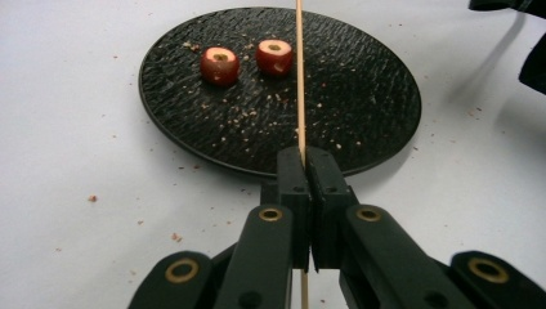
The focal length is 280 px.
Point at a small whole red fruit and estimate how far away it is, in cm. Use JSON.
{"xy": [220, 65], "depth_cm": 20.3}
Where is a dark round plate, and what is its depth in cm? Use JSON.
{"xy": [232, 124], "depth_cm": 18.6}
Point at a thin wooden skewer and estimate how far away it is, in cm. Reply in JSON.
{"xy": [301, 153], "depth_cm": 10.7}
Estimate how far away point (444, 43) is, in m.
0.317
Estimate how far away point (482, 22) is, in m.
0.362
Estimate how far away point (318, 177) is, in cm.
8.5
